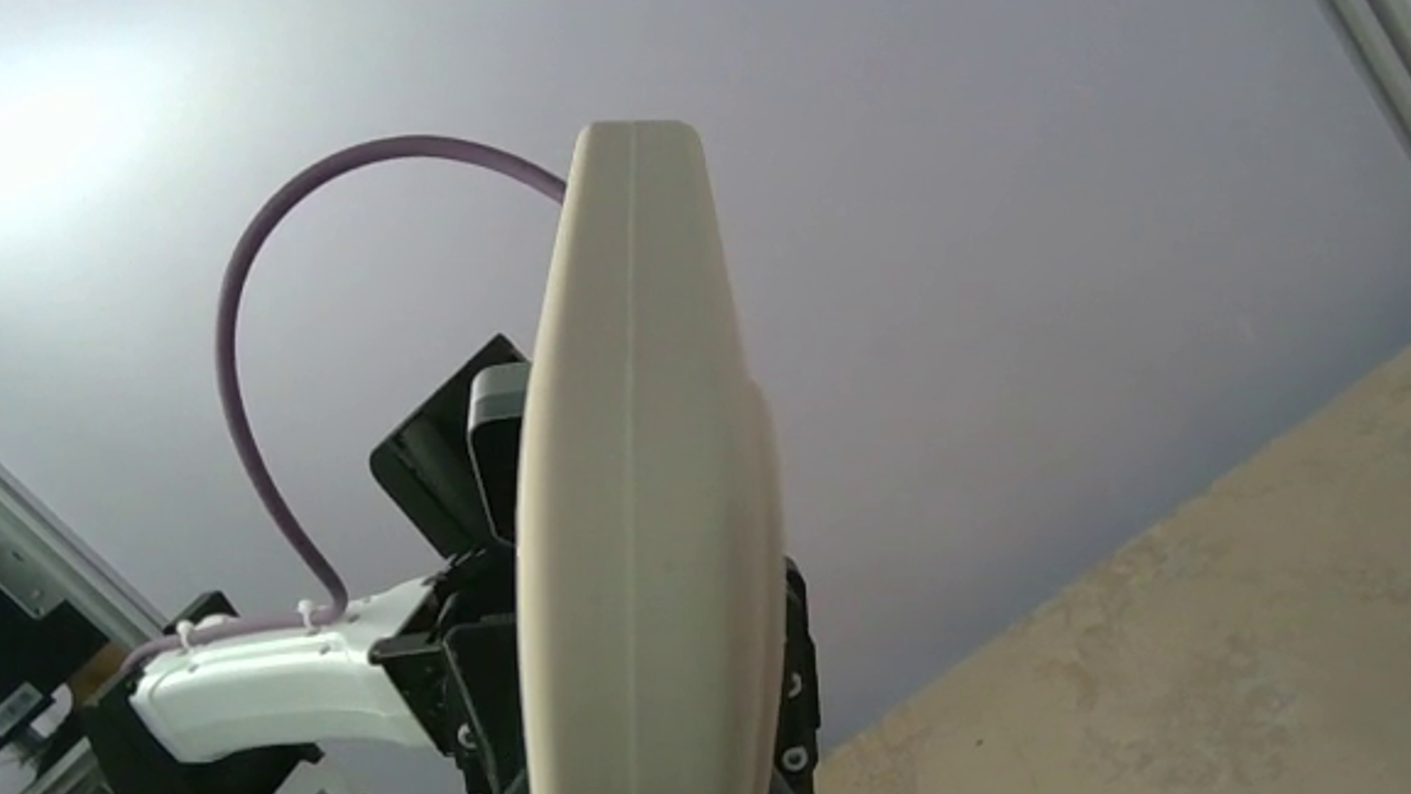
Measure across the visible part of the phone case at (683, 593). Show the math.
True span ≈ 1.6 cm
Opposite edges: (518, 593), (785, 593)
Span in pixels = 785 - 518 = 267 px
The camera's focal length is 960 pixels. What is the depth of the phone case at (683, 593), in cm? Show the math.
Distance = focal length × true span / span in pixels = 960 × 1.6 / 267 = 5.8 cm
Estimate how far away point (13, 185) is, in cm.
71.7
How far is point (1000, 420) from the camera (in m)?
0.760
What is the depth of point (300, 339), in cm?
75.2
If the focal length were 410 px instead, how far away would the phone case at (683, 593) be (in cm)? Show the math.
Distance = focal length × true span / span in pixels = 410 × 1.6 / 267 = 2.5 cm
